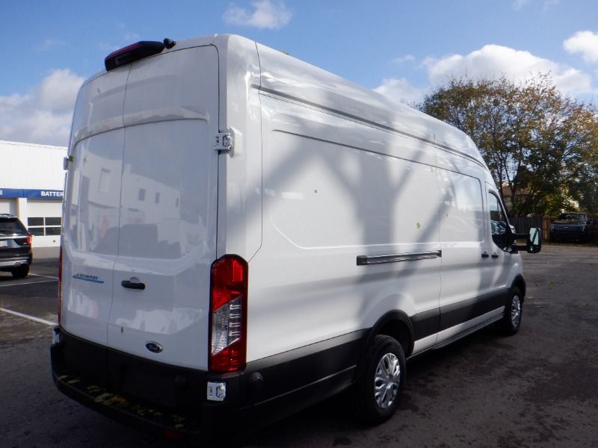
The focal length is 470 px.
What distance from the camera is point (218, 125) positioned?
101 inches

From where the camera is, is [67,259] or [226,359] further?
[67,259]

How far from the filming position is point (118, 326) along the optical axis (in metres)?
2.95

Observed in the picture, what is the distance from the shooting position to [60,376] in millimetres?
3301

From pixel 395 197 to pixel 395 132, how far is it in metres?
0.55

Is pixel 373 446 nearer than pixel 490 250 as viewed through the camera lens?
Yes

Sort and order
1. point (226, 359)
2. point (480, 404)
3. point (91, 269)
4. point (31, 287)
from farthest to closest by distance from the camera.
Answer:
point (31, 287), point (480, 404), point (91, 269), point (226, 359)

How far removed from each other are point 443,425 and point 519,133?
1031 inches

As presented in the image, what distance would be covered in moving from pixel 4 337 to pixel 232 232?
17.5 feet

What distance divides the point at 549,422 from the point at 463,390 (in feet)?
2.61

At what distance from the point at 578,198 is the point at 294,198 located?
29.3 metres

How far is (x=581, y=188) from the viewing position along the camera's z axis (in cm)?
2667

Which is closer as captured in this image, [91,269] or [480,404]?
[91,269]

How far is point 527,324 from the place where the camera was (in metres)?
6.96

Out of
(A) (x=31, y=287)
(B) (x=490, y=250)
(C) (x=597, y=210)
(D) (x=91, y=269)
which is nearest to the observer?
(D) (x=91, y=269)

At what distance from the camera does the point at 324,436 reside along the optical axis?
339 centimetres

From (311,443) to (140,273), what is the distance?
5.54 ft

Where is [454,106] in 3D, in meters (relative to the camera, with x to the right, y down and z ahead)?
(9.10, -6.88, 27.25)

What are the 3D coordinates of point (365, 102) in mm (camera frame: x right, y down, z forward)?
(506, -929, 3568)

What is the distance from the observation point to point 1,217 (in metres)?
11.3

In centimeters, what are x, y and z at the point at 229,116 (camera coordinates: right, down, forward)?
(-38, -58, 254)

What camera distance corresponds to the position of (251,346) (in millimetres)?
2570

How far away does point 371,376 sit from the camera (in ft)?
11.2
